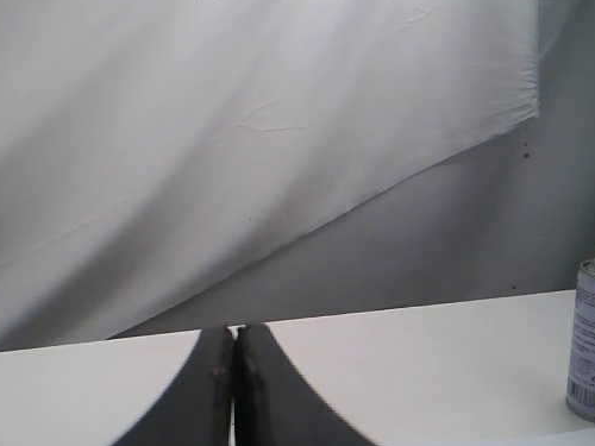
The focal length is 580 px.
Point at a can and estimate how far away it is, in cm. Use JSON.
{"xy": [594, 346], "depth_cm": 50.6}
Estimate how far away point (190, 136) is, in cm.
85.3
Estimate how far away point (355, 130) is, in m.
0.962
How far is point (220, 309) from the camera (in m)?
0.989
